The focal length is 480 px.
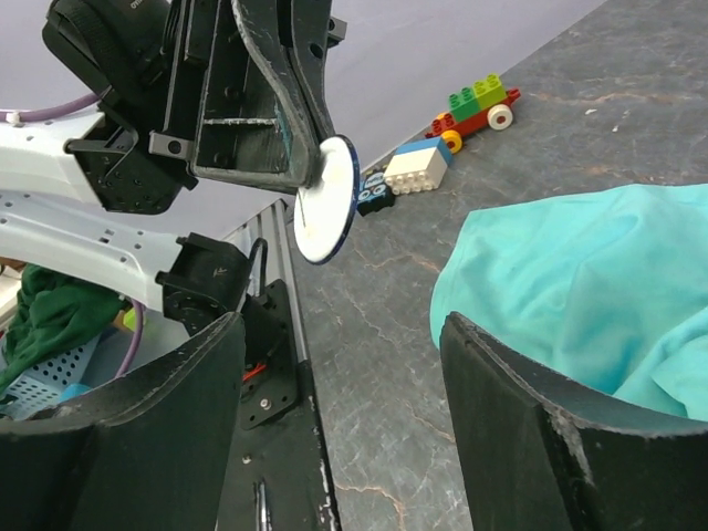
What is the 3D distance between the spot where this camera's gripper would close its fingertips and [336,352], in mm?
339

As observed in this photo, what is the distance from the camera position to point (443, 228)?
1.680 ft

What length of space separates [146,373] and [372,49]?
2.161 feet

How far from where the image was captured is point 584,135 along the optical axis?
0.484 metres

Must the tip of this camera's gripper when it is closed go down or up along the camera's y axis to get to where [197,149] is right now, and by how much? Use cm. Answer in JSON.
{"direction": "up", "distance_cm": 6.9}

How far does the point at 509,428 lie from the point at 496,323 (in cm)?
31.3

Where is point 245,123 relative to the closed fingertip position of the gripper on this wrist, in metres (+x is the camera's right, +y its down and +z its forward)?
(-0.043, -0.078, 0.053)

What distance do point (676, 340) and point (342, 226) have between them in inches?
8.57

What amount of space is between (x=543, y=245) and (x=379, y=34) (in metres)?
0.408

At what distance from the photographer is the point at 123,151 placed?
0.310 meters

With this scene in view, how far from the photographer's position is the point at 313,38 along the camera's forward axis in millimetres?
215

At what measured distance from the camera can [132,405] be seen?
77 millimetres

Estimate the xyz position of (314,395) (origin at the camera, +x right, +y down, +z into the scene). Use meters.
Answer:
(-0.038, 0.126, 0.461)

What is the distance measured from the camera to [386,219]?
58.2 cm

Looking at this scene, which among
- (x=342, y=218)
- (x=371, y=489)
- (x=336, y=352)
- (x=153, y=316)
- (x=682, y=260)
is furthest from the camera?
(x=153, y=316)

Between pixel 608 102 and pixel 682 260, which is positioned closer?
pixel 682 260

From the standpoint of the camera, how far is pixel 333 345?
1.607 feet

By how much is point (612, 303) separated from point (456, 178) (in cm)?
26.8

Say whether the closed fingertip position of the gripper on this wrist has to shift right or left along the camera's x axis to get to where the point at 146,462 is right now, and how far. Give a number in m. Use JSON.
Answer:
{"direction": "left", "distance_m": 0.029}

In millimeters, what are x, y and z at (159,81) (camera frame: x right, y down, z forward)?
(-118, -111, 286)

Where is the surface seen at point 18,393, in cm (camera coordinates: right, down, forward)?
(-49.0, 18.6, 68.3)

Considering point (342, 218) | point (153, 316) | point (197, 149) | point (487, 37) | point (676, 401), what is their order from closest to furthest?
point (342, 218), point (197, 149), point (676, 401), point (487, 37), point (153, 316)

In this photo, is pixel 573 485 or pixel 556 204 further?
pixel 556 204

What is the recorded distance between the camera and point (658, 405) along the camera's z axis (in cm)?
25.1

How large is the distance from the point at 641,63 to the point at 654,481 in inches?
22.85

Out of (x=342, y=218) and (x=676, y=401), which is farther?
(x=676, y=401)

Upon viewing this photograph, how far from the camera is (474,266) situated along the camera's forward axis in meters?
0.432
